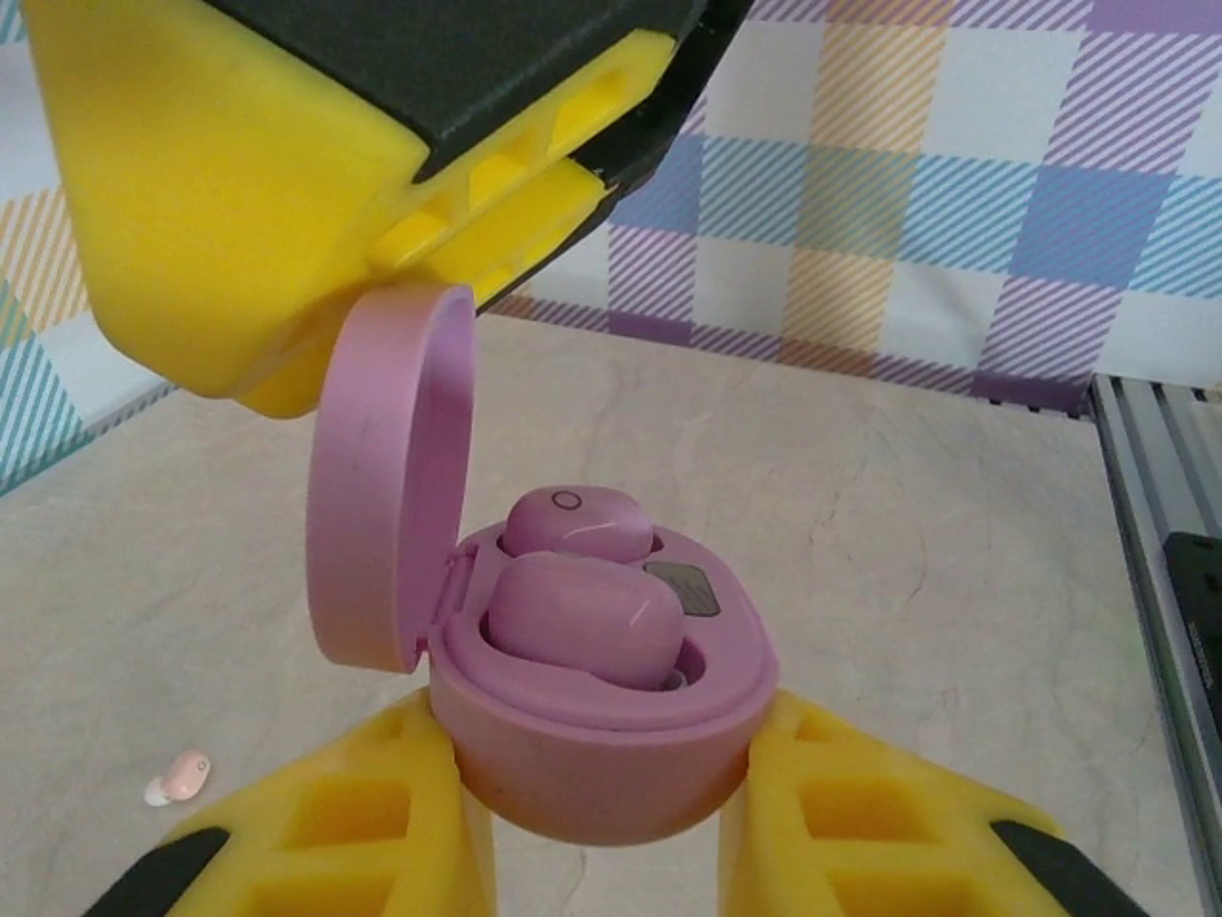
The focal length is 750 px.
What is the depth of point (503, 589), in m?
0.078
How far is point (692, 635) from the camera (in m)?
0.083
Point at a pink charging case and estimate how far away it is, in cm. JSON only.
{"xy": [583, 759], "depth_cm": 6.7}
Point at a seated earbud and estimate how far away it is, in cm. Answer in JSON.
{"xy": [604, 619], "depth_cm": 7.4}
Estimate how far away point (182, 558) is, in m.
0.461
